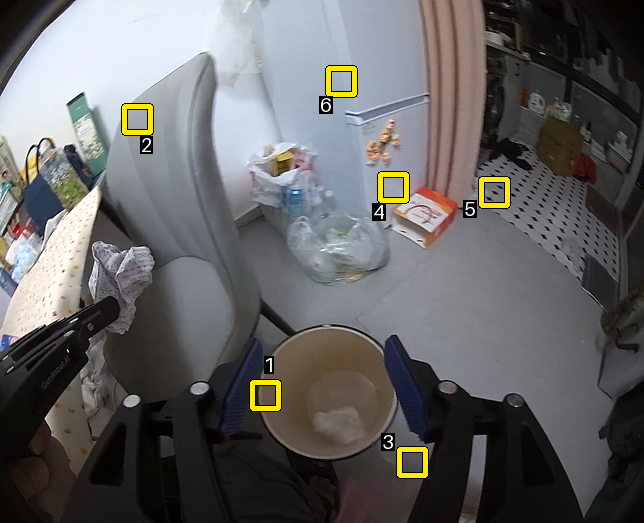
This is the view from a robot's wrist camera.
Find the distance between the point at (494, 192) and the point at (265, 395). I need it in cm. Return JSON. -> {"answer_cm": 154.8}
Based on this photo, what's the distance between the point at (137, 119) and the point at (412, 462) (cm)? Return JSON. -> {"answer_cm": 119.4}
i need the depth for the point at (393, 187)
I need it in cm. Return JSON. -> {"answer_cm": 95.4}
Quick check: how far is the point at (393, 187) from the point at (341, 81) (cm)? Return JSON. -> {"answer_cm": 50.3}
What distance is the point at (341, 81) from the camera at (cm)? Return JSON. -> {"answer_cm": 56.5}
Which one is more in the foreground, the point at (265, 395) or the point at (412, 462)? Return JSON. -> {"answer": "point at (265, 395)"}
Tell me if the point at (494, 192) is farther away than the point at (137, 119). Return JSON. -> {"answer": true}
